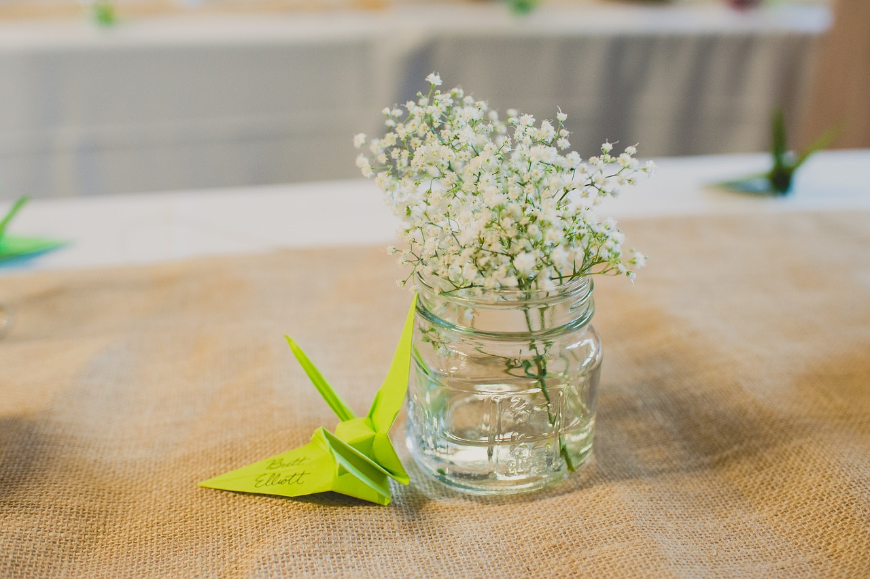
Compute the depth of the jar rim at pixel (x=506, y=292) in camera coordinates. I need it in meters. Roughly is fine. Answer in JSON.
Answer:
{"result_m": 0.47}
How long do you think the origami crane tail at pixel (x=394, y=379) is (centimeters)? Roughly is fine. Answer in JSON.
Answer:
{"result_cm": 6}
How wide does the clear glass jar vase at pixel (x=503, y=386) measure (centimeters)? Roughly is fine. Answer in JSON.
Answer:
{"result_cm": 8}
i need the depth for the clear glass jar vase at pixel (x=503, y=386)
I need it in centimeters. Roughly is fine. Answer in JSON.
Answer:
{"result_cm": 50}
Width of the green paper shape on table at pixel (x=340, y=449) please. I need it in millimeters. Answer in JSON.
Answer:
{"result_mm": 94}
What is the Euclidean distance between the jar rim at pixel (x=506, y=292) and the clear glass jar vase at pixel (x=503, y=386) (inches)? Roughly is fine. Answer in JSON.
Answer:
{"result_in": 2}
